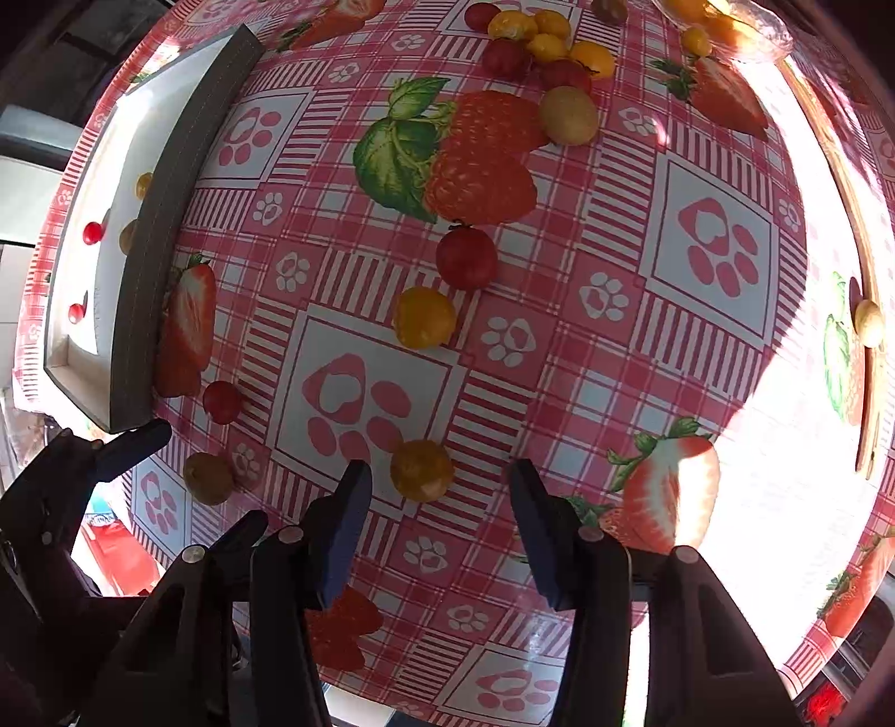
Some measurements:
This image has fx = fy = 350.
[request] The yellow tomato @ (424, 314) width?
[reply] 0.8 inches.
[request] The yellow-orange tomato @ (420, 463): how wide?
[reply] 0.9 inches.
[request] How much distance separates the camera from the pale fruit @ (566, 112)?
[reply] 3.7 inches.
